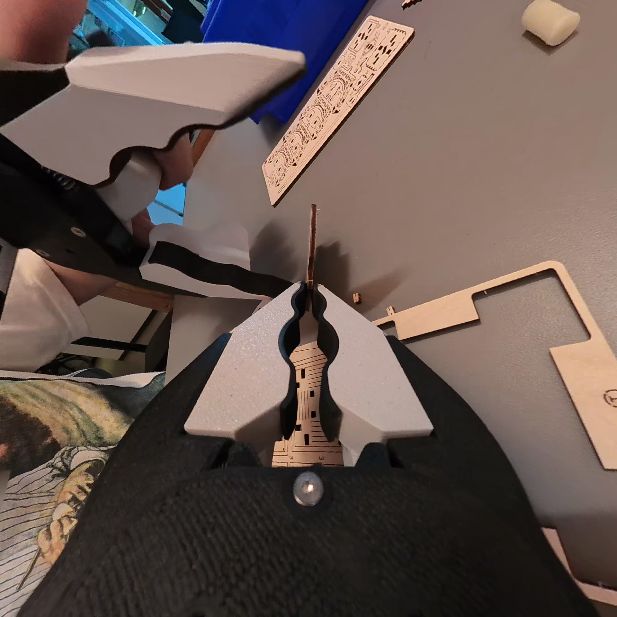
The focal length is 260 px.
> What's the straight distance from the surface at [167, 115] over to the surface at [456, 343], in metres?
0.129
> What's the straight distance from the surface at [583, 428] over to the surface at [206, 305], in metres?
0.318
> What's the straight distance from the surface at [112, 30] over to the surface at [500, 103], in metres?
6.644
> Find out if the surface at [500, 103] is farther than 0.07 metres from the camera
Yes
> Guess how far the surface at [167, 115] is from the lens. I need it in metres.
0.077
